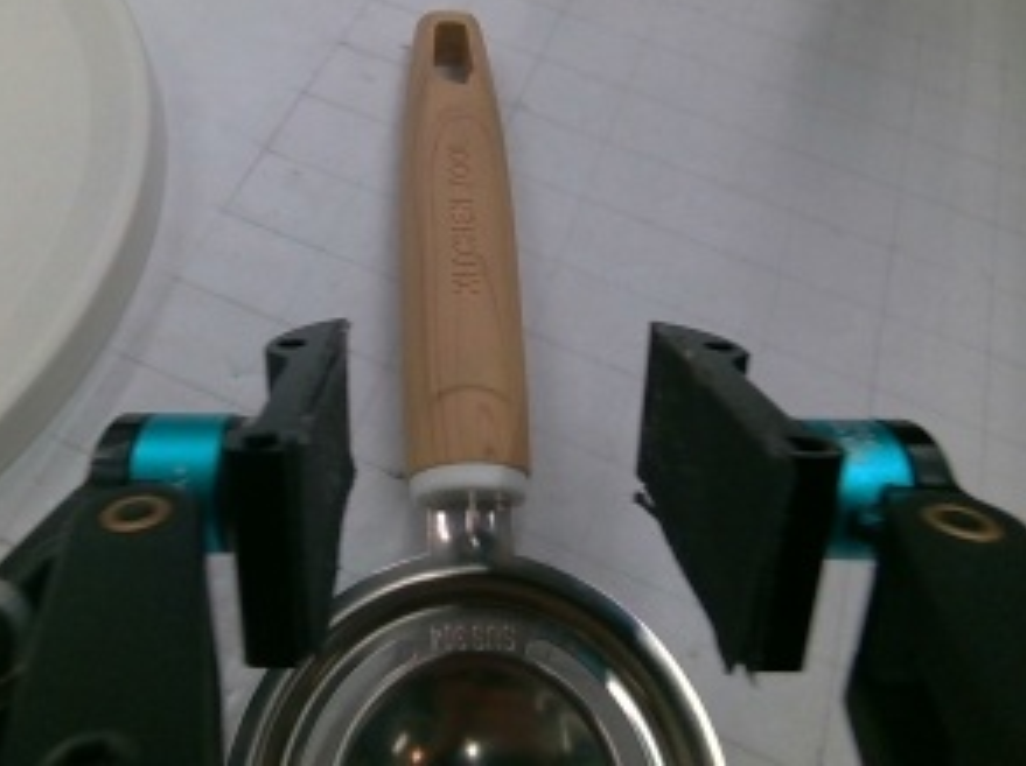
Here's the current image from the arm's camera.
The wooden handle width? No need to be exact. 2 centimeters
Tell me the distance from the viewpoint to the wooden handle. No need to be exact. 14 centimeters
